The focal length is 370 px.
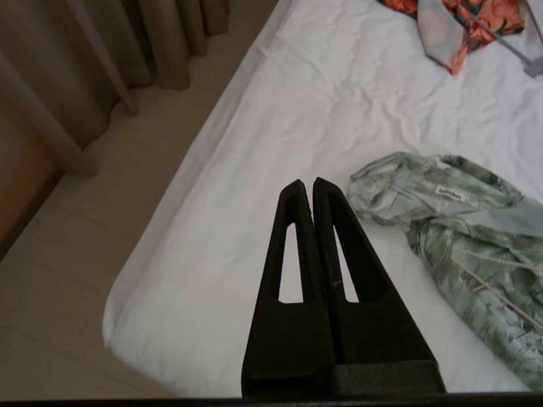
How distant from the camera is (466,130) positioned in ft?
2.426

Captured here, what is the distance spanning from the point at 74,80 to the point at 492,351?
1.427 metres

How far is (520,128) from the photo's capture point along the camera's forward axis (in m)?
0.743

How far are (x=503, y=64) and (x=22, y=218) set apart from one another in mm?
1540

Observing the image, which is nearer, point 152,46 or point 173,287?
point 173,287

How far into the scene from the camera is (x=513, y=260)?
0.564m

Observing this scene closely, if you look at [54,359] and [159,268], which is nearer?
[159,268]

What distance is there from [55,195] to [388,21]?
1263 millimetres

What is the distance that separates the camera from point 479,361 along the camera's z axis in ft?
1.757

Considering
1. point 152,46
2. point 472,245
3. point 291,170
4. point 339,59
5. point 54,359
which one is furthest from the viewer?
point 152,46

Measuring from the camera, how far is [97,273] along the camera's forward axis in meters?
1.230

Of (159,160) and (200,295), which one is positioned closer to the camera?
(200,295)

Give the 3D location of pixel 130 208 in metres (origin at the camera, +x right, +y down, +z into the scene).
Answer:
(-0.519, 0.017, 1.342)

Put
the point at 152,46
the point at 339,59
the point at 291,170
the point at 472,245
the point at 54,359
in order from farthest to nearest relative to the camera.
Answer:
the point at 152,46 → the point at 54,359 → the point at 339,59 → the point at 291,170 → the point at 472,245

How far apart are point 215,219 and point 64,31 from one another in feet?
3.350

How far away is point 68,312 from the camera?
117.3 centimetres

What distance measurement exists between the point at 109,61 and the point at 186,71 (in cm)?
30.9

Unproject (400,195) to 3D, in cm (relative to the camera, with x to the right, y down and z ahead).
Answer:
(22.4, -1.5, 62.7)

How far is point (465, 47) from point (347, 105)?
327 millimetres

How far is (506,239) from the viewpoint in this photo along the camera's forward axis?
57.4 cm

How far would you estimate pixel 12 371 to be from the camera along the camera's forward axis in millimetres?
1097

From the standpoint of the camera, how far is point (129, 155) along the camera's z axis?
57.02 inches

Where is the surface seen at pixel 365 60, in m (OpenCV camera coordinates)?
(0.213, -0.326, 0.822)
